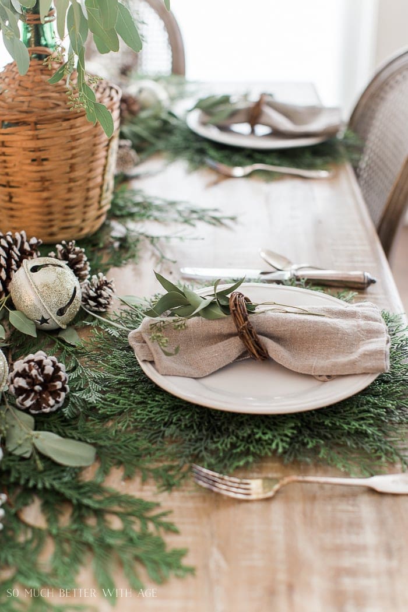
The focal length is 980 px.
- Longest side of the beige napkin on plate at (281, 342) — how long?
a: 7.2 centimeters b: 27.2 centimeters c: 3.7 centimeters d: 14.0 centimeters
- b
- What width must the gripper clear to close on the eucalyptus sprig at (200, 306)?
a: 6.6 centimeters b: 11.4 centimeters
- a
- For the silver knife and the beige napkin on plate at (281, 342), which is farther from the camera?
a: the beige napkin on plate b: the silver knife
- b
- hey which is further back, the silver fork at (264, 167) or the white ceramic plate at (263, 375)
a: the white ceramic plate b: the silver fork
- b
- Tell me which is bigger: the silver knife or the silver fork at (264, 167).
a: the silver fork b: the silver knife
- b
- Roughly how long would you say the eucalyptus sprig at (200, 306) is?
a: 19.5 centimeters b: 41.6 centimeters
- a
